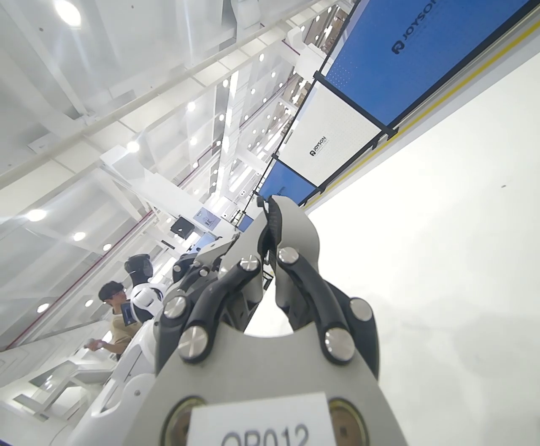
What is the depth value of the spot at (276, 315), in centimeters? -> Roughly 44.3 cm.
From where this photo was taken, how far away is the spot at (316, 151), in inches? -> Roughly 110.8 in.
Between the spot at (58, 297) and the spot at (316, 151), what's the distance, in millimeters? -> Roughly 8450 mm.
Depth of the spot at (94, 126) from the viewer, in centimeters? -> Roughly 456.6 cm.
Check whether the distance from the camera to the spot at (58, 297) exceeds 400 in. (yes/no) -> No.
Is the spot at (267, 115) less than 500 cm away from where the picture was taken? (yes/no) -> No.
